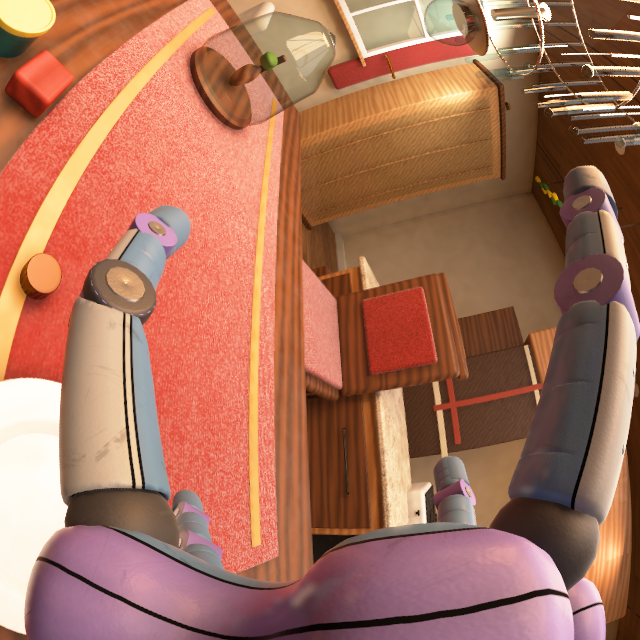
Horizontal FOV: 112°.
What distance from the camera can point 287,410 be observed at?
28.26 inches

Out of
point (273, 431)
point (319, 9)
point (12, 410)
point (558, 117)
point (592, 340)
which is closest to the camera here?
point (592, 340)

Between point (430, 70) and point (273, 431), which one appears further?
point (430, 70)

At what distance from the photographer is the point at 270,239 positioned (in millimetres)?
801

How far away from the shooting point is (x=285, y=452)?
665 mm

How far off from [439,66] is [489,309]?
2705 mm

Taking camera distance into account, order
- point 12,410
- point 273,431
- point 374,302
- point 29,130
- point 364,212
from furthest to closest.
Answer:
point 364,212 → point 374,302 → point 273,431 → point 29,130 → point 12,410

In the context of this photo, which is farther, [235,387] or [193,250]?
[235,387]

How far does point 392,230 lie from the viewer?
4455 millimetres

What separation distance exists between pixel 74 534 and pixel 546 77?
12.896 ft

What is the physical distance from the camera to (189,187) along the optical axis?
0.525 meters

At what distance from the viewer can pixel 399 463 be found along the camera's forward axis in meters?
1.752

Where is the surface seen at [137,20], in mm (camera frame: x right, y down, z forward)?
(-377, -618, 399)

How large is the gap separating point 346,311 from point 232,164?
1210 millimetres

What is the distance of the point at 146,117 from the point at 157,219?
19.39 inches

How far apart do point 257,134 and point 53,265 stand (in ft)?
2.559

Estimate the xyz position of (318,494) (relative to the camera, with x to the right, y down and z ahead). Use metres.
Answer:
(-0.008, 0.914, 1.556)

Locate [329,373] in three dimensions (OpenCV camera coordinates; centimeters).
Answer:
(4.4, 24.5, 149.4)

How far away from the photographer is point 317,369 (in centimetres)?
137.0

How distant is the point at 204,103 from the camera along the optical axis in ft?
1.979

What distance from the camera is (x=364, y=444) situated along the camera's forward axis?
1.574m

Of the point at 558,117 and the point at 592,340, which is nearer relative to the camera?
the point at 592,340

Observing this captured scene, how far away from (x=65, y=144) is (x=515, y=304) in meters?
4.040
